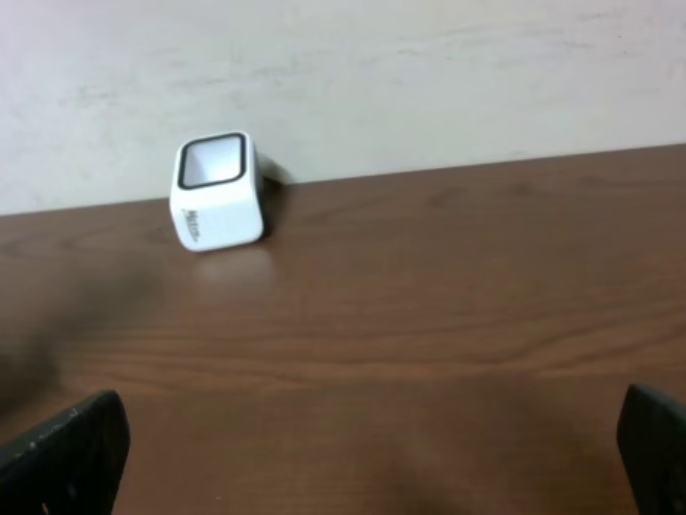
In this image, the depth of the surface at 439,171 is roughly 57cm.
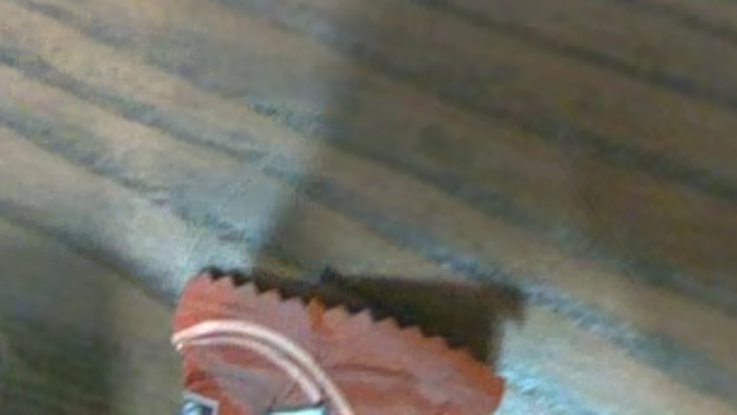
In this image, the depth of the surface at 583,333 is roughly 11cm.
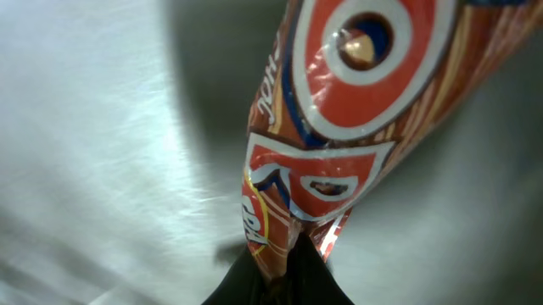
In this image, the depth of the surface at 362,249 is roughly 12cm.
